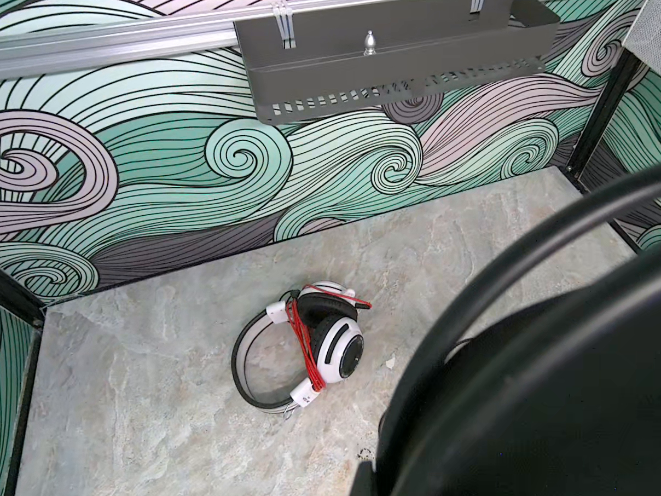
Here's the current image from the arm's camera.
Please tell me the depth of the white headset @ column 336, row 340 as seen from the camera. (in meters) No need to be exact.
The camera sees the white headset @ column 336, row 340 at a depth of 0.54 meters.
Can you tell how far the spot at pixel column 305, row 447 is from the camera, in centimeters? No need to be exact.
The distance between the lens and the spot at pixel column 305, row 447 is 55 centimeters.
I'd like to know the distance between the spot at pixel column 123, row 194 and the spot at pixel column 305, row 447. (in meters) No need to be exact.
The Euclidean distance from the spot at pixel column 123, row 194 to the spot at pixel column 305, row 447 measures 0.48 meters.
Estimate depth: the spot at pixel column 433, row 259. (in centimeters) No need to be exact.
The spot at pixel column 433, row 259 is at a depth of 72 centimeters.
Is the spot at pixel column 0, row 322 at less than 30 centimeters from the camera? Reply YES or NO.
NO
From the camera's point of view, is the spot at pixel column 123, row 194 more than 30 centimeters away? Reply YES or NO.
YES
